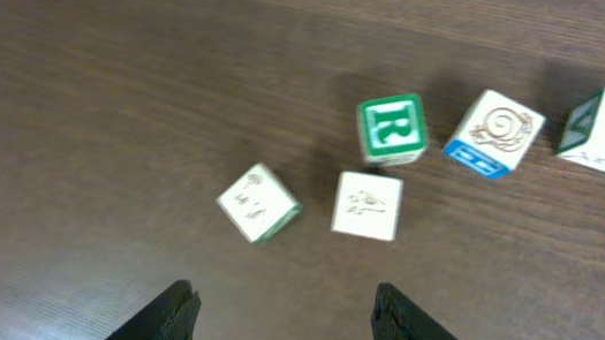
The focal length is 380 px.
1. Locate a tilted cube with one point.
(259,202)
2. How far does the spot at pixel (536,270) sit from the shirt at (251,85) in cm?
no shirt in view
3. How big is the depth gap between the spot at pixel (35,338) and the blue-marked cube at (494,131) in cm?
4.2
